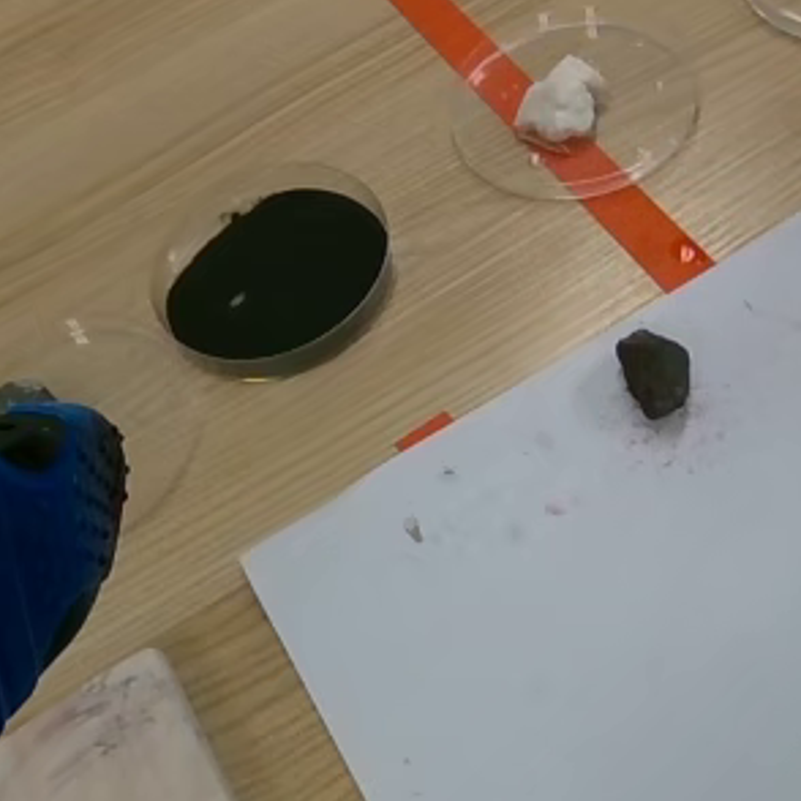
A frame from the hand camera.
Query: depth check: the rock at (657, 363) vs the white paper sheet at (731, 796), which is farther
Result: the rock
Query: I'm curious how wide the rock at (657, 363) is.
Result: 0.8 inches
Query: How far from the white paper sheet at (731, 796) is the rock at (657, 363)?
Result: 4.9 inches
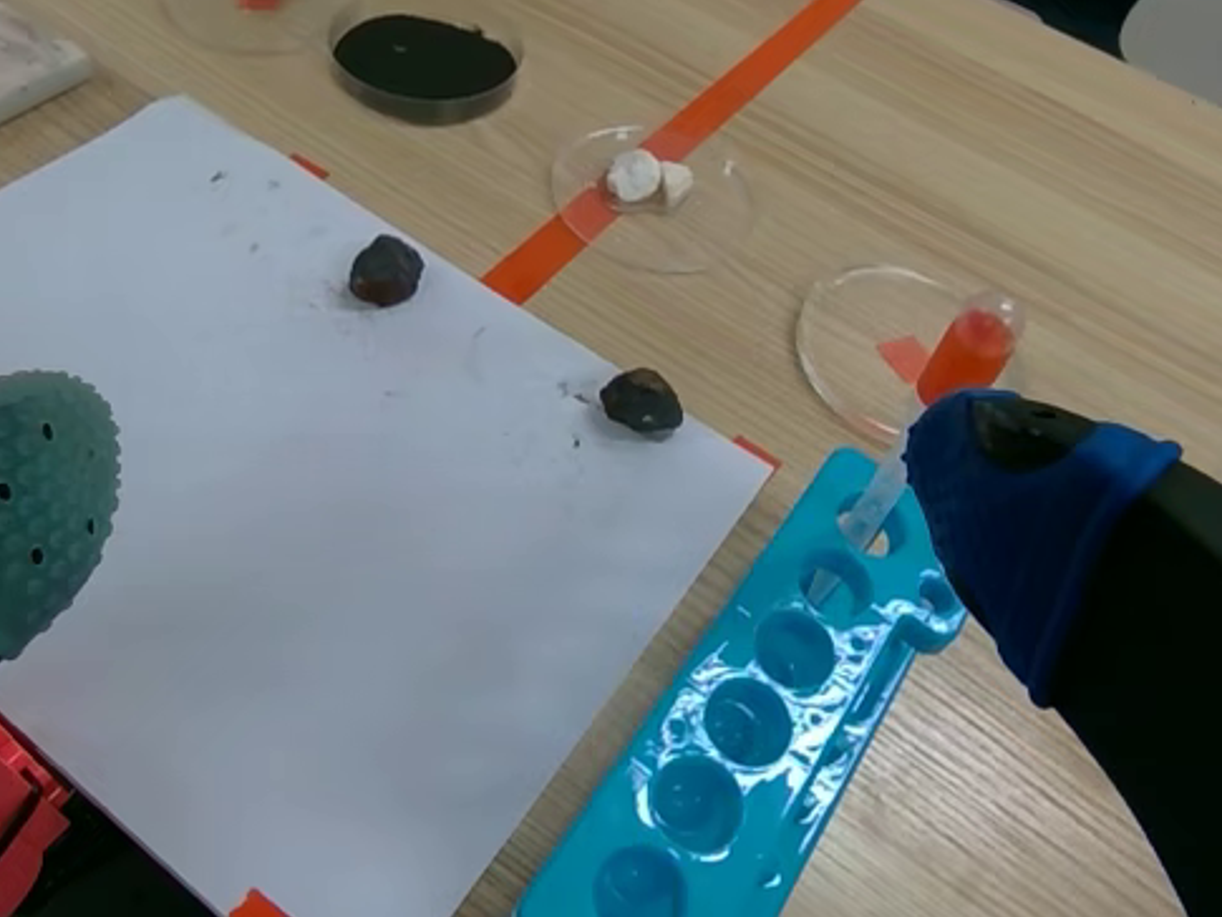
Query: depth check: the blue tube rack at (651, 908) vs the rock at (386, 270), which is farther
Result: the rock
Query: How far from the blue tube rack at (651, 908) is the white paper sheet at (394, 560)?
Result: 5.1 inches
